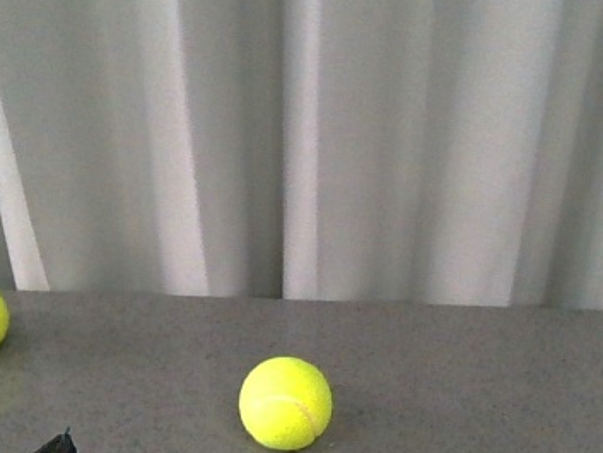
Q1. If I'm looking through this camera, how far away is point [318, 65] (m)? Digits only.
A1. 0.601

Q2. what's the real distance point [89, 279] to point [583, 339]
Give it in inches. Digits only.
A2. 20.1

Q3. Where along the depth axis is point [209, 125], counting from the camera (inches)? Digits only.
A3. 24.9

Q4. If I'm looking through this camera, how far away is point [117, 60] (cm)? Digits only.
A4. 63.6

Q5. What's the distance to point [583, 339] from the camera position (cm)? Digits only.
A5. 65.0

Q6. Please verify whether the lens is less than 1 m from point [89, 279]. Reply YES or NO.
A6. YES

